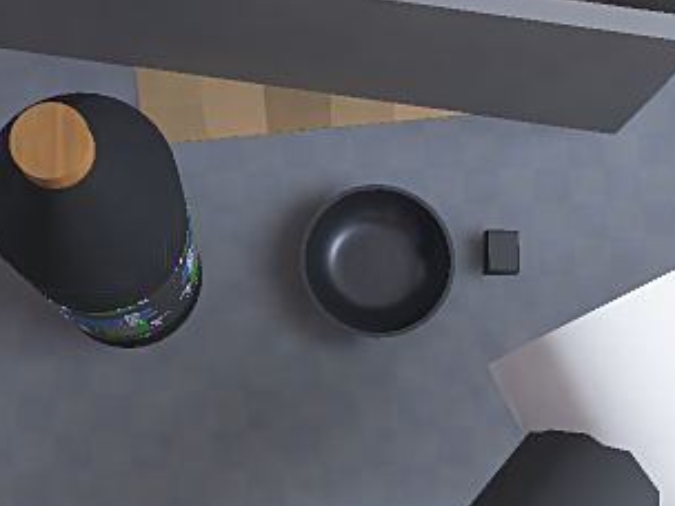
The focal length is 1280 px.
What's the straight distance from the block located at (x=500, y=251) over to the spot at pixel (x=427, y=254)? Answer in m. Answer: 0.045 m.
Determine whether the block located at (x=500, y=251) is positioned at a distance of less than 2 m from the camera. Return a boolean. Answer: True
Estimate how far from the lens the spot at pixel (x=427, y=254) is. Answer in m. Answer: 0.789 m.
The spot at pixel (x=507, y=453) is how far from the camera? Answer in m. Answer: 0.779 m.
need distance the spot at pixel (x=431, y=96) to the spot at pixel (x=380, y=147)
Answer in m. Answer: 0.047 m.
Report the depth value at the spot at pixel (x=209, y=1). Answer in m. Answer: 0.681 m.
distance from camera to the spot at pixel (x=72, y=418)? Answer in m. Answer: 0.767 m.
